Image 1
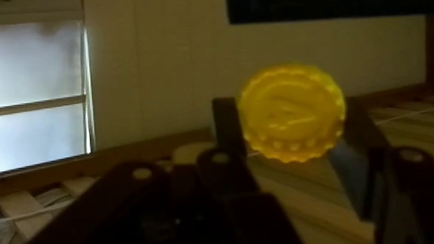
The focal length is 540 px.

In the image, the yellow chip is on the right.
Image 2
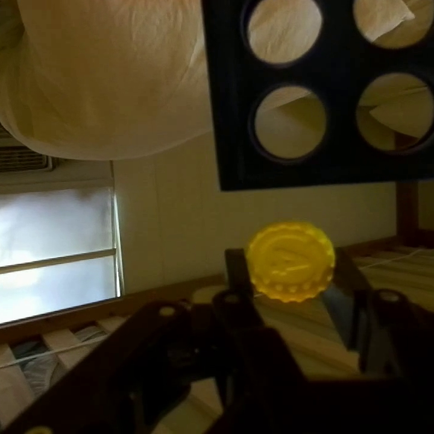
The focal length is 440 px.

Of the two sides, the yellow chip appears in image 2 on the right.
